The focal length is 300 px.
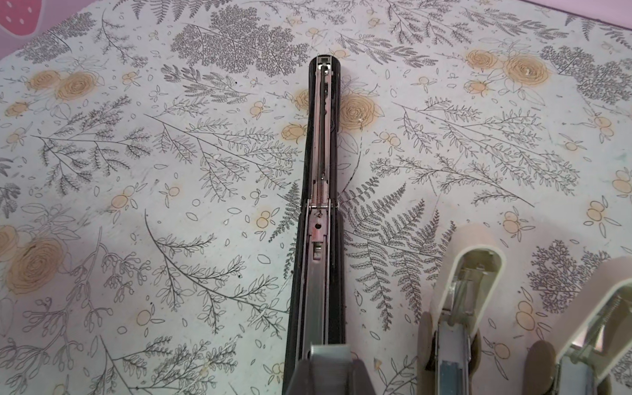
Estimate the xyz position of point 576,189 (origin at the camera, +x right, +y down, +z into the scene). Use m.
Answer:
(0.196, -0.006, 0.213)

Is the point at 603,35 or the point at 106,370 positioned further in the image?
the point at 603,35

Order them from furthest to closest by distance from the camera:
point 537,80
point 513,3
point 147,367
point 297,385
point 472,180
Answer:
point 513,3 > point 537,80 > point 472,180 > point 147,367 > point 297,385

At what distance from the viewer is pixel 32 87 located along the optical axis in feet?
1.057

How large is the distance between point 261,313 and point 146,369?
7.3 cm

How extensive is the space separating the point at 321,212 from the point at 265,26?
0.819ft

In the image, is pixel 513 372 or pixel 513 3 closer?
pixel 513 372

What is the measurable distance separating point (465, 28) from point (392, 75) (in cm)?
10.7

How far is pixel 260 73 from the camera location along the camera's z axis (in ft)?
1.006

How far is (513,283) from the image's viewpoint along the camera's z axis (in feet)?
0.605

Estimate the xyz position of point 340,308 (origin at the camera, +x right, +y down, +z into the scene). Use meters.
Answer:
(0.015, 0.061, 0.172)

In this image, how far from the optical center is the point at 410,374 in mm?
166

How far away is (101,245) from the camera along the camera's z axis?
0.740 ft

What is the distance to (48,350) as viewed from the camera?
0.629 feet

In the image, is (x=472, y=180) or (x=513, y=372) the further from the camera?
(x=472, y=180)

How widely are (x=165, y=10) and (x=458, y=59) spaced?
1.117 ft

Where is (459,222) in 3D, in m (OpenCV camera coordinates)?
(0.103, 0.017, 0.209)

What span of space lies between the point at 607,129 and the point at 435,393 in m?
0.251

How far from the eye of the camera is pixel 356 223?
0.216 metres

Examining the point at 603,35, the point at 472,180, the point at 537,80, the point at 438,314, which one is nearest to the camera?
the point at 438,314

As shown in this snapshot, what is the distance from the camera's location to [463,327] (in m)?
0.151

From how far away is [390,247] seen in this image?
0.205 metres

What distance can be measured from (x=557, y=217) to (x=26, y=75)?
1.670ft
